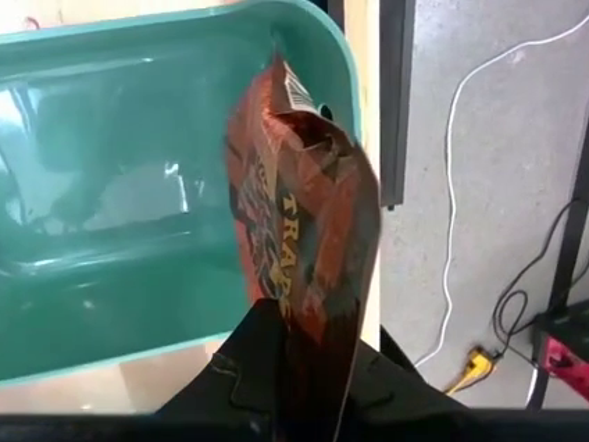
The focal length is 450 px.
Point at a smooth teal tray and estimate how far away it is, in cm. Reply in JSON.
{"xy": [70, 163], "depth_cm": 18.1}
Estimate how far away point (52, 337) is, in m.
0.165
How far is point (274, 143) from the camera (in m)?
0.095
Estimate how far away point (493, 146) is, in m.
1.213
